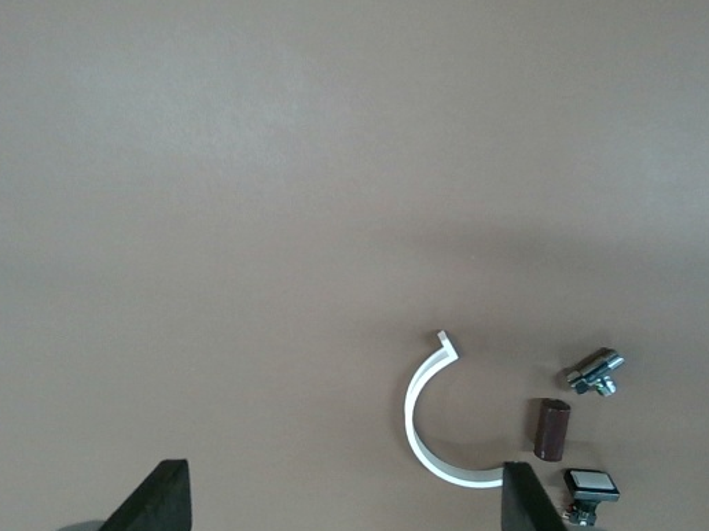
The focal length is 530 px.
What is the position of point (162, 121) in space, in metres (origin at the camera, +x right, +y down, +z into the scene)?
(-0.185, -0.140, 0.531)

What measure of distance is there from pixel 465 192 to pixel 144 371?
38.6 centimetres

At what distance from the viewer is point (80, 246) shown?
557 mm

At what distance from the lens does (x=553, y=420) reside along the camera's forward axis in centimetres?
54.0

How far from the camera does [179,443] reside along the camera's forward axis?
0.590 meters

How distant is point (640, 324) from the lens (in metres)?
0.542

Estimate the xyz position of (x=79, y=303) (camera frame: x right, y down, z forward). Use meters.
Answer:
(-0.288, 0.041, 0.567)

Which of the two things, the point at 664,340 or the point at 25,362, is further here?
the point at 25,362

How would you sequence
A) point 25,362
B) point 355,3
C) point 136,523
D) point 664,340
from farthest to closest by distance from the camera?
point 25,362
point 664,340
point 355,3
point 136,523

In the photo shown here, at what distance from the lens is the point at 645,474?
57.0 centimetres

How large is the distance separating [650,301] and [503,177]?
8.01 inches

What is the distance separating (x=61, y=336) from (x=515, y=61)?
1.778 feet

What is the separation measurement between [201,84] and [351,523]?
0.496 meters

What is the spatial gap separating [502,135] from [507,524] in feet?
1.412

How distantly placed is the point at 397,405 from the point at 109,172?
1.247 ft

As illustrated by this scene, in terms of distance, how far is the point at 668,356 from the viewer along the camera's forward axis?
0.546 meters

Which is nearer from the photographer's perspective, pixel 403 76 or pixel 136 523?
pixel 136 523

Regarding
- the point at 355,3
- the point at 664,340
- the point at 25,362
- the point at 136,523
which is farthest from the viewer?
the point at 25,362

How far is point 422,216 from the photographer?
53.4 centimetres

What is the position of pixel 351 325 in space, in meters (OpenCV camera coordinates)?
(-0.003, 0.064, 0.557)

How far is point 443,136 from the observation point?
0.520 m

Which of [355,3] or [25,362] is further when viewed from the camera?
[25,362]

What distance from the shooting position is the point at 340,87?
0.518m
